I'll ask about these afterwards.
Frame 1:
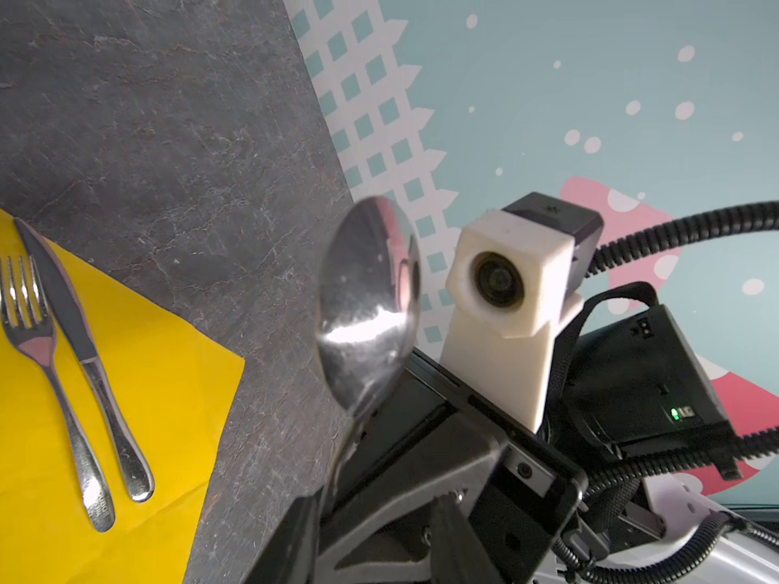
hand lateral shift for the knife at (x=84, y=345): 0.190m to the left
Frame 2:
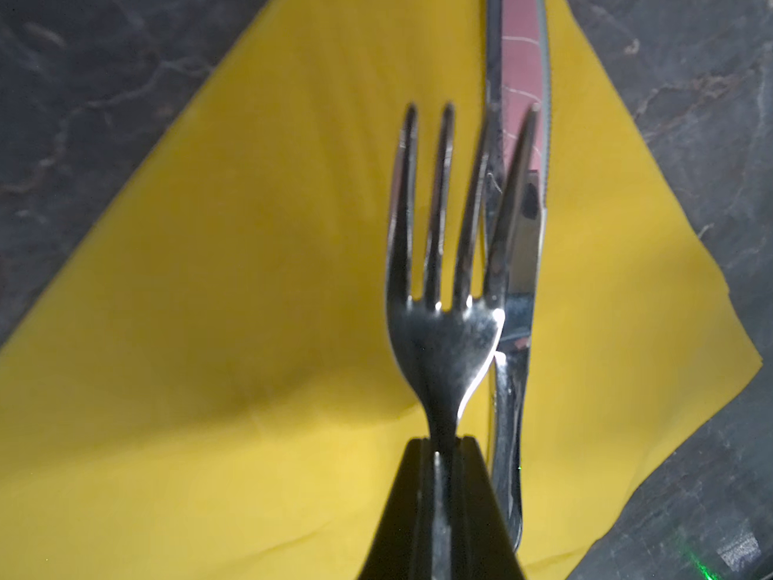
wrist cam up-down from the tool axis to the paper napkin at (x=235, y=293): 0.043m up
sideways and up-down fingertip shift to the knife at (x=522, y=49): 0.017m to the right / 0.084m up
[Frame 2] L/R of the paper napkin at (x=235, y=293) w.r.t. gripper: left
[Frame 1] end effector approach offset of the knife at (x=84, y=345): 0.146m
